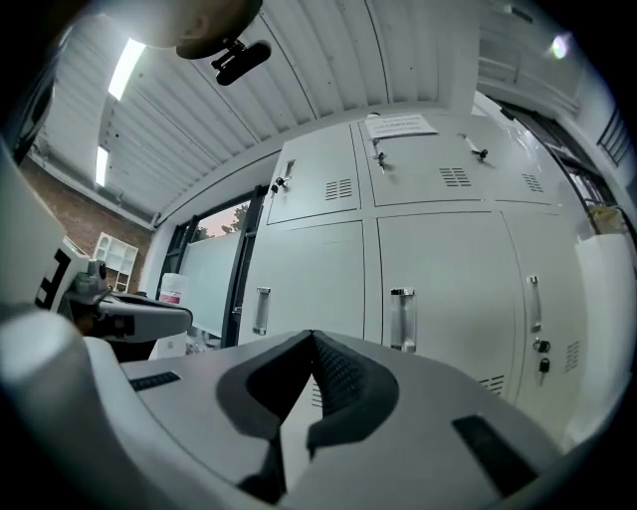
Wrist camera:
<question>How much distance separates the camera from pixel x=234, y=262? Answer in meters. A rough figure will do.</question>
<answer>1.40 m.</answer>
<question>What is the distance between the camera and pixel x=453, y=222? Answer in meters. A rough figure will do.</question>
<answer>0.23 m.</answer>
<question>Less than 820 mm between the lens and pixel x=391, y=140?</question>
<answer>Yes.</answer>
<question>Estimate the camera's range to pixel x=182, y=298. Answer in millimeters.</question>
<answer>1062 mm.</answer>
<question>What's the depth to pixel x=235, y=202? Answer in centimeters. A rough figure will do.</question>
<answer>197 cm.</answer>
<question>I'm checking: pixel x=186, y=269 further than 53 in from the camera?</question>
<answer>Yes.</answer>
